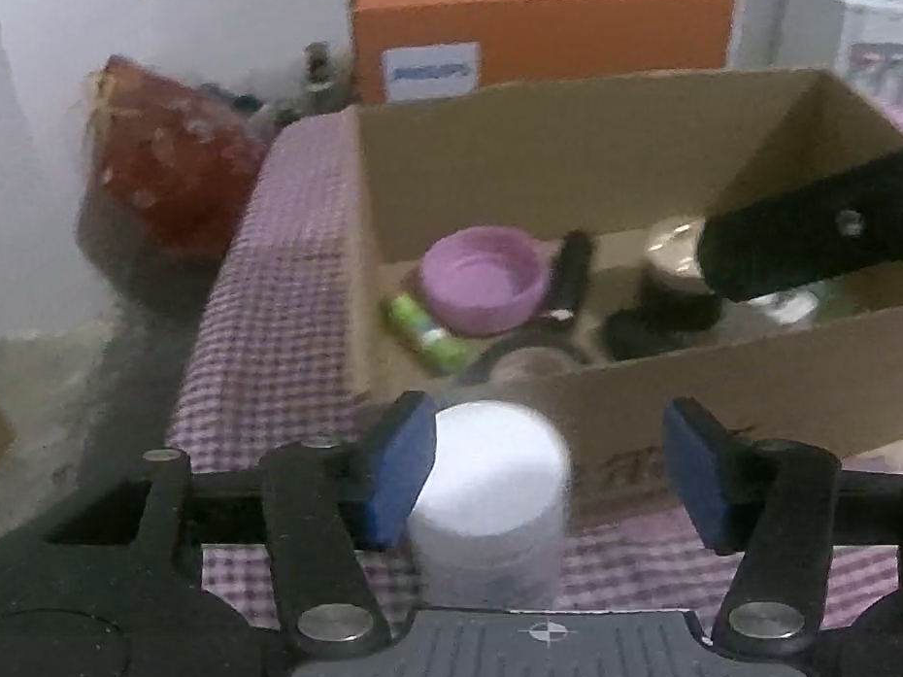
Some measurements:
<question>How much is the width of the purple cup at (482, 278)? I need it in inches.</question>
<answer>2.9 in.</answer>
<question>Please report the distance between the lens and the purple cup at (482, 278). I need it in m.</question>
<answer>0.429 m.</answer>
